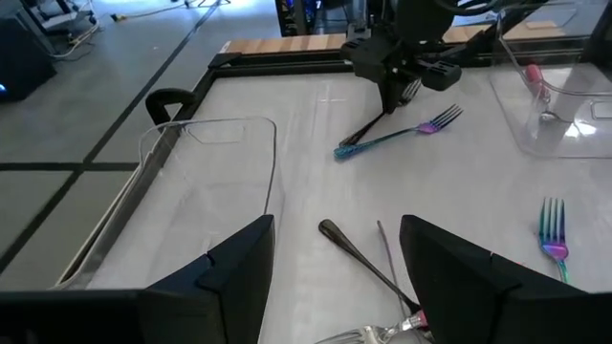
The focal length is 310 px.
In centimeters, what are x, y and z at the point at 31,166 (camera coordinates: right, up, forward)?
(-165.6, 4.7, 182.6)

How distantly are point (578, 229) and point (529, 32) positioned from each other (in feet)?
1.38

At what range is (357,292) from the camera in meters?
0.33

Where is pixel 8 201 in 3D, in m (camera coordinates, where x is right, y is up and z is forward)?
(-1.604, -0.142, 1.636)

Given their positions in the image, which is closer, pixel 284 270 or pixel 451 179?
pixel 284 270

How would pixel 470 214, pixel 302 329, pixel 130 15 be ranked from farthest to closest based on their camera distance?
pixel 130 15 > pixel 470 214 > pixel 302 329

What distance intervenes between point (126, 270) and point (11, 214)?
1.80 metres

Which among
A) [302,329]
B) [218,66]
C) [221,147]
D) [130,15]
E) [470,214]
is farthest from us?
[130,15]

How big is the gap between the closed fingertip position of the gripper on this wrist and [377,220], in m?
0.29

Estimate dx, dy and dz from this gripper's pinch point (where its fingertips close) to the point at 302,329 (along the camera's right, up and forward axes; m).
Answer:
(-0.016, -0.132, 0.191)

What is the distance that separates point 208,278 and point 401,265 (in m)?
0.32

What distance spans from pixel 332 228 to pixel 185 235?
18.1 centimetres

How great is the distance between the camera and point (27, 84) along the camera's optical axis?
2.43m

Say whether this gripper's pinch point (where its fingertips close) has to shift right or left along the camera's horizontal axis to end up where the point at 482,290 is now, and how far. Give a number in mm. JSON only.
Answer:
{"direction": "right", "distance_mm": 26}

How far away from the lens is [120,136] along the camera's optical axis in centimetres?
201.3

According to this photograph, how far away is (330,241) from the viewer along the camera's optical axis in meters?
0.37

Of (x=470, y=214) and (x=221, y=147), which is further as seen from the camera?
(x=221, y=147)

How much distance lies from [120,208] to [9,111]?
9.027ft

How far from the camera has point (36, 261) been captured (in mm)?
1375

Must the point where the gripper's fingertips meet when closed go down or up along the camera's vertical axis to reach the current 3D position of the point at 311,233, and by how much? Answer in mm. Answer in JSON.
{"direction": "down", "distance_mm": 53}

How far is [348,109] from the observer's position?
0.57 meters

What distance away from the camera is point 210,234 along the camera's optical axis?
380mm

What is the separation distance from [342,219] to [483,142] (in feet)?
0.92

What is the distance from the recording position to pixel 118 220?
1.274 feet

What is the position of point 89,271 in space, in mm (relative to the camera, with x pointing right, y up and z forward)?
(-247, -109, 344)

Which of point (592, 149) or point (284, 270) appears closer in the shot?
point (284, 270)

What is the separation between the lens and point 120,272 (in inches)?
13.58
